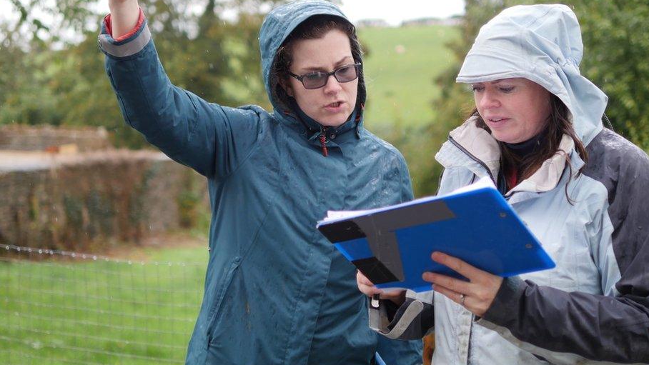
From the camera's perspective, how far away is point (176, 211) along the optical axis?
768 inches

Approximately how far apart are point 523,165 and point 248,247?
0.96 meters

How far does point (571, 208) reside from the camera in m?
2.12

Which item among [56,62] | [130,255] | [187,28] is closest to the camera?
[56,62]

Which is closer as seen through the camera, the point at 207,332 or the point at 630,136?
the point at 207,332

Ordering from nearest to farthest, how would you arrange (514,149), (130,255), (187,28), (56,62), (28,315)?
1. (514,149)
2. (28,315)
3. (56,62)
4. (130,255)
5. (187,28)

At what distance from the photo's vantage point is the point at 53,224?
1375cm

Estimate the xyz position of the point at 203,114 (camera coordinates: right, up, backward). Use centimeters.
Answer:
(-41, 23, -267)

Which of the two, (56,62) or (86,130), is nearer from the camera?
(56,62)

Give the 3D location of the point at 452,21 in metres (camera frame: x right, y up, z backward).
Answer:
(4.92, 6.17, -30.25)

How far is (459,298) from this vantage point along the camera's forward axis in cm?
205

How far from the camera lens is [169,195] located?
19068 mm

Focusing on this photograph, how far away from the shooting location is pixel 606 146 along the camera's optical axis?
7.12 ft

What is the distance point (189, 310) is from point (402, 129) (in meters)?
11.4

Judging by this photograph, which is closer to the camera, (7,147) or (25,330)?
(25,330)

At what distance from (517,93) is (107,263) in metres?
11.2

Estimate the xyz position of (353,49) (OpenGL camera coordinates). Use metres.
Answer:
(0.11, 0.52, -3.06)

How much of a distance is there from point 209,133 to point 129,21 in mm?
467

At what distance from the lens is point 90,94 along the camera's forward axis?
22.2m

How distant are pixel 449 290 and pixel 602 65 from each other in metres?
6.88

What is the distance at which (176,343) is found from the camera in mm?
7280

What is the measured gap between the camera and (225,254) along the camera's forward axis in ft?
8.96

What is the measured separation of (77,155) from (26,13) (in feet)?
31.0
